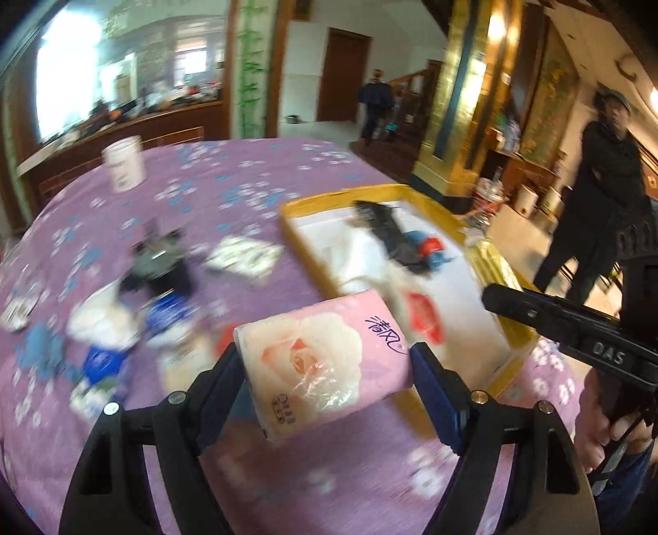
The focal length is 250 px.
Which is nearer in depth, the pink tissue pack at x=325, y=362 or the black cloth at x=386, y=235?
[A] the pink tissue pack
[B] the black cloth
A

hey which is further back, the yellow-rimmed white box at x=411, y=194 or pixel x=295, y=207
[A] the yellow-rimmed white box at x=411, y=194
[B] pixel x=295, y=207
A

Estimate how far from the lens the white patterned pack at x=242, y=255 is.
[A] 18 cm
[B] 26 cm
B

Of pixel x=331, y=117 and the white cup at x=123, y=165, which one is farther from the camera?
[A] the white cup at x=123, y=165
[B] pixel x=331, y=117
B

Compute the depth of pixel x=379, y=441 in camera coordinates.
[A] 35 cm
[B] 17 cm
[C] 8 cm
B

